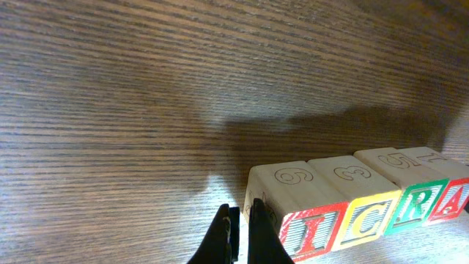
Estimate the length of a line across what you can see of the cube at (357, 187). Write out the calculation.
Actual size: about 4.0 cm
Opposite edges: (348, 155), (372, 239)
Apparent size = sqrt((372 - 348)^2 + (239 - 155)^2) = 87 px
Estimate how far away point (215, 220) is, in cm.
7.6
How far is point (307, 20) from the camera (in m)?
0.087
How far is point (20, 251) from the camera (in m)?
0.087
